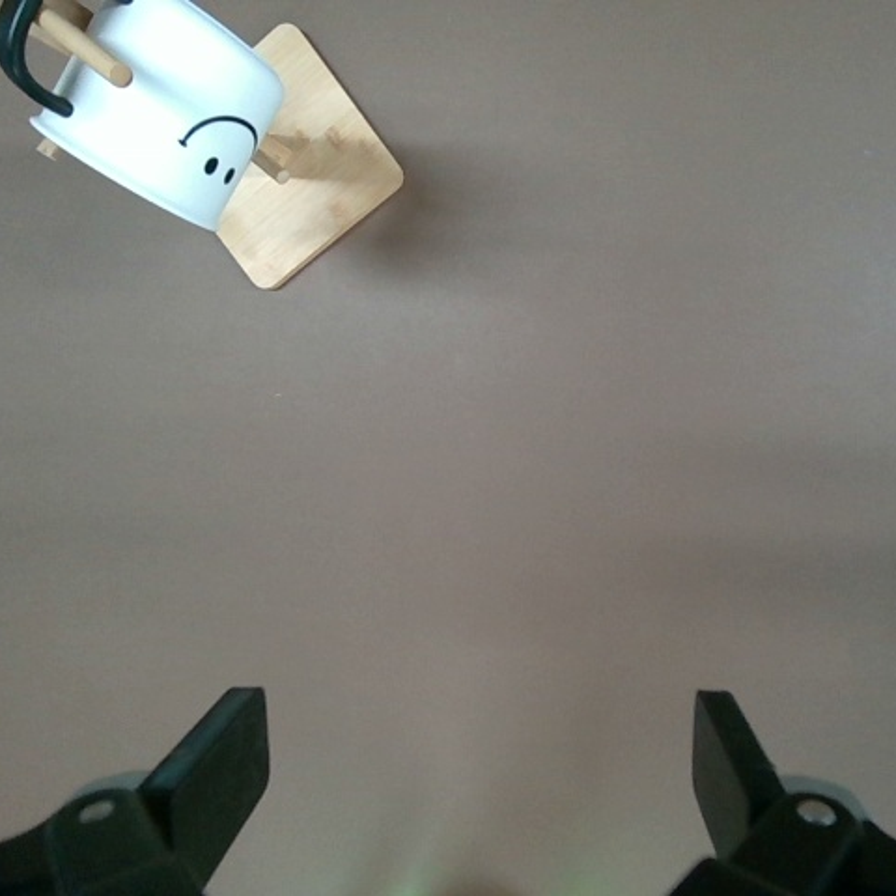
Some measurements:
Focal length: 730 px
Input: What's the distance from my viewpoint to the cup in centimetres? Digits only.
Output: 33.4
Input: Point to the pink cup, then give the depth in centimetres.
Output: not in the image
